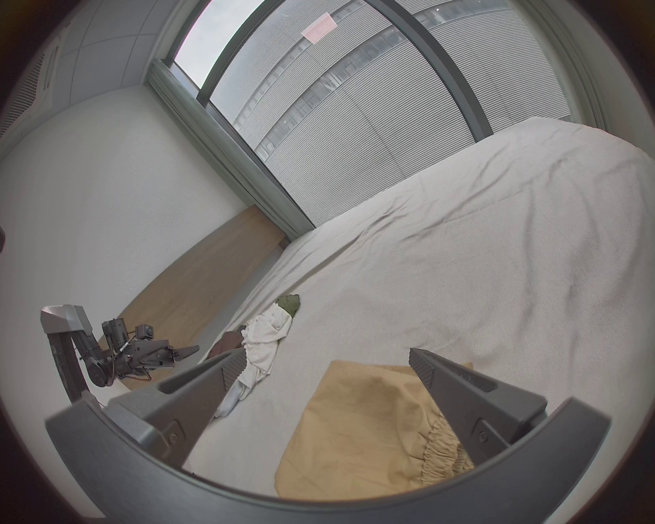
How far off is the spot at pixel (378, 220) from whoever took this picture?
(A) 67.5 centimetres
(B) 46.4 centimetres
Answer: A
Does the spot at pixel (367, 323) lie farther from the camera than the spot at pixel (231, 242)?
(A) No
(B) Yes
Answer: A
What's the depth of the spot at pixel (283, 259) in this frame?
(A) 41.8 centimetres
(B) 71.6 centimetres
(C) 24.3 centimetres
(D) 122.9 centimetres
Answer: D
